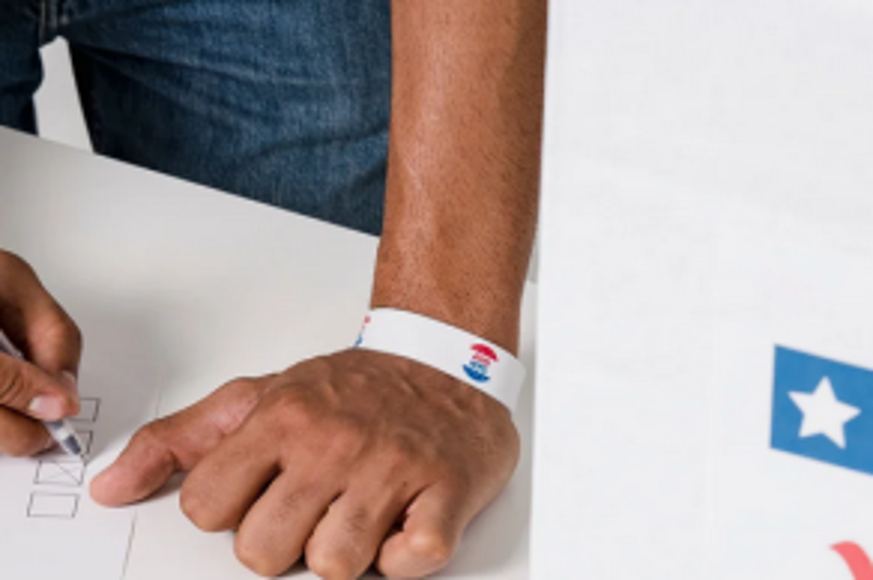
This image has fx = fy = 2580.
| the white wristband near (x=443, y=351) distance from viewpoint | 98.6 centimetres |
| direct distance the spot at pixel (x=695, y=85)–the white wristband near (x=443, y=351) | 46.3 centimetres |
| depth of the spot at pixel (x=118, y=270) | 105.4 centimetres |
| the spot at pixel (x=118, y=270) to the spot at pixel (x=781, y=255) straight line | 56.4 centimetres |
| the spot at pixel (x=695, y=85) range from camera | 52.9 centimetres |
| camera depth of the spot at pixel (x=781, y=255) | 53.6 centimetres |
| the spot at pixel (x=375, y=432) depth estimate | 94.8 centimetres |
